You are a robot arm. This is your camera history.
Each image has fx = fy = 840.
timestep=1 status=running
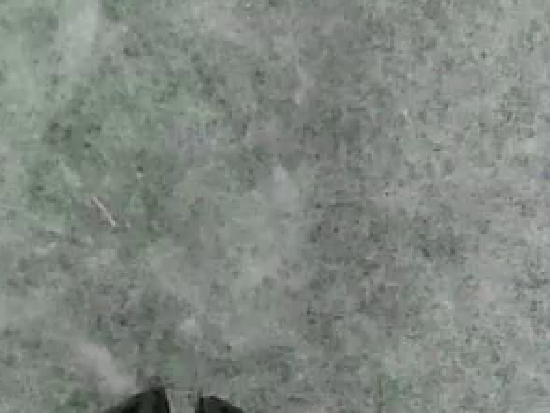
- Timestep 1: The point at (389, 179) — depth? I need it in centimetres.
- Around 16 centimetres.
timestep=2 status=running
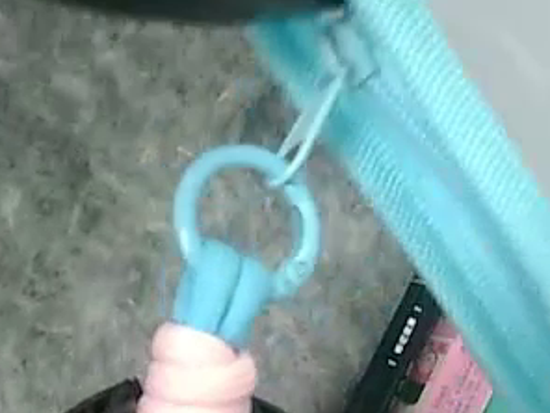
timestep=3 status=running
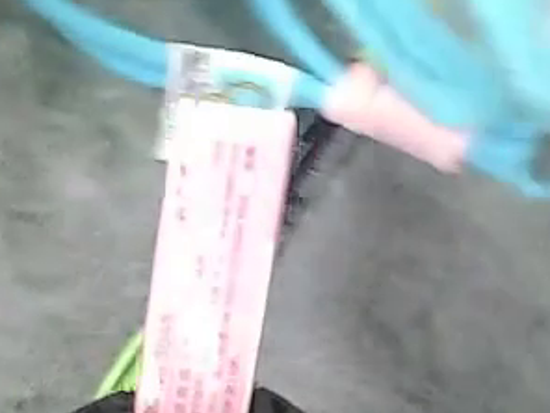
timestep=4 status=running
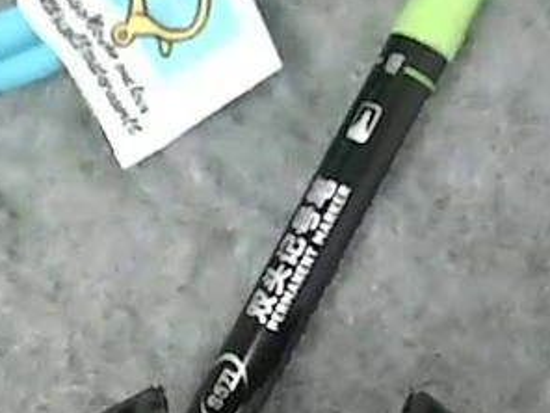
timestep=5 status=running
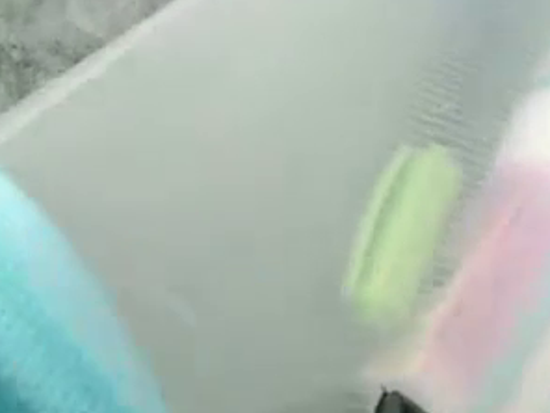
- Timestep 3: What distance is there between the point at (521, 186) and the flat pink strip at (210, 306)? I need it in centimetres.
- Around 12 centimetres.
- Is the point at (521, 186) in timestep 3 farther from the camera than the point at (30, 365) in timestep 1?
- Yep.
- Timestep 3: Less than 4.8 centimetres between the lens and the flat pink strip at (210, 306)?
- Nope.
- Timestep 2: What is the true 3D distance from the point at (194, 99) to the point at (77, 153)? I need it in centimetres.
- Around 3 centimetres.
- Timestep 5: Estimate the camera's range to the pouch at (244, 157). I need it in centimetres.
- Around 18 centimetres.
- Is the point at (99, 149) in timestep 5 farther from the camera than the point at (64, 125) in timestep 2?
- Nope.
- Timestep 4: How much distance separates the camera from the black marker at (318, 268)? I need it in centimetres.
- Around 13 centimetres.
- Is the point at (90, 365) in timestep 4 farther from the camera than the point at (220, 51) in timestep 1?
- Nope.
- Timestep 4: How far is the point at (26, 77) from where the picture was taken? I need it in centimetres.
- Around 13 centimetres.
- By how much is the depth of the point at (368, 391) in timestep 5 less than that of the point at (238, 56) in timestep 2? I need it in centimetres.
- 3 centimetres.
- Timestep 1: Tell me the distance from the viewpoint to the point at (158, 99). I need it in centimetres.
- Around 15 centimetres.
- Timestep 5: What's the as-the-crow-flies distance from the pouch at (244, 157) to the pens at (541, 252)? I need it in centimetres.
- Around 8 centimetres.
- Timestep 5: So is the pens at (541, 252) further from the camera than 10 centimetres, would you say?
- Yep.
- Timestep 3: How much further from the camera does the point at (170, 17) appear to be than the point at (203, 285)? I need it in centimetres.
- Around 9 centimetres.
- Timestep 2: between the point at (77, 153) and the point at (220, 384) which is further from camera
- The point at (77, 153).
